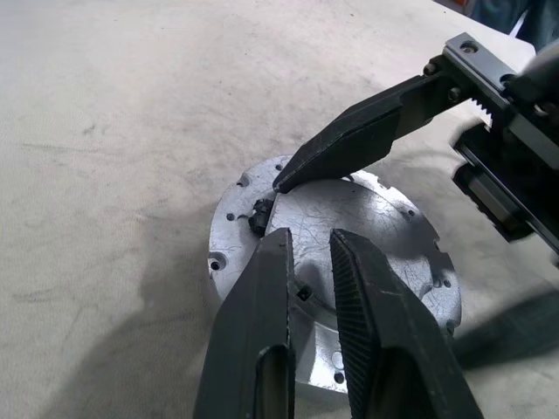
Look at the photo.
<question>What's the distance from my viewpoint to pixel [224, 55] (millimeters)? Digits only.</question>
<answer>199</answer>
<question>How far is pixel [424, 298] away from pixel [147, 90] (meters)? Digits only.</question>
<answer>0.158</answer>
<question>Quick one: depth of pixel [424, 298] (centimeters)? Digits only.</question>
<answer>12.1</answer>
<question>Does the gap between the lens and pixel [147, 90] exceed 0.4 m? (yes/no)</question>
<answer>No</answer>
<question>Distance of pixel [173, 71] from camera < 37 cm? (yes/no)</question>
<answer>Yes</answer>
